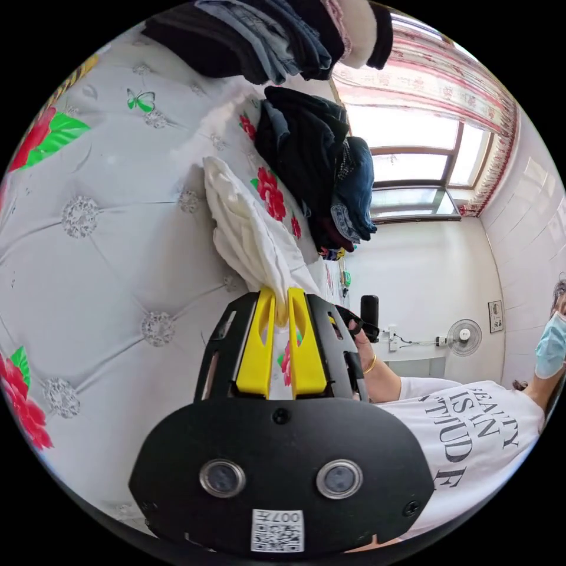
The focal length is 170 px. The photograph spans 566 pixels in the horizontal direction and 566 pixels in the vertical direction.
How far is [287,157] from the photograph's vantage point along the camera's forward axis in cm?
37.4

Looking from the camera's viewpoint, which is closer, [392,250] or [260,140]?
[260,140]

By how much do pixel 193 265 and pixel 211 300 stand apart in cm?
5.4

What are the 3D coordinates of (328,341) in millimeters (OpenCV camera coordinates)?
(22, 27, 80)

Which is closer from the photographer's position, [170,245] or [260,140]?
[170,245]

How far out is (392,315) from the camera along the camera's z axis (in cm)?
208.7

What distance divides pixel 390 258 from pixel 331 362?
2748mm

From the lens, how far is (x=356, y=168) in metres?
0.46

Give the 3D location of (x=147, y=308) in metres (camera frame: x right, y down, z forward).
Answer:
(-0.134, 0.020, 0.129)

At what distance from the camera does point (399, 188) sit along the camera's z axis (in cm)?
197.9

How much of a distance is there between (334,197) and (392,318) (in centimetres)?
220.0

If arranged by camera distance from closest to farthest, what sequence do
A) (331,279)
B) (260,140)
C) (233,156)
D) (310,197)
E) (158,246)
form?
(158,246), (233,156), (260,140), (310,197), (331,279)

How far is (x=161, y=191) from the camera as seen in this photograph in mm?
139

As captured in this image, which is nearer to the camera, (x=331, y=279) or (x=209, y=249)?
(x=209, y=249)

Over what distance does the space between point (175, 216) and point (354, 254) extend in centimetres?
271.2

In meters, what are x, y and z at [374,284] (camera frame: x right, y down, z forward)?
(1.371, -0.047, 2.299)

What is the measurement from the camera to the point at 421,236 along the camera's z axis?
202.4cm

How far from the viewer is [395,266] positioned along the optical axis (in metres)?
2.19

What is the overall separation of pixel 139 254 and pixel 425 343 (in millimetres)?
2828

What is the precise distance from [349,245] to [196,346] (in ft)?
2.78

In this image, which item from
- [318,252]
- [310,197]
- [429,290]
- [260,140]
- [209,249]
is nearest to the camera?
[209,249]

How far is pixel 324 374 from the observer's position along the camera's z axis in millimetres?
65

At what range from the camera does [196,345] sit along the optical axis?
0.18 meters
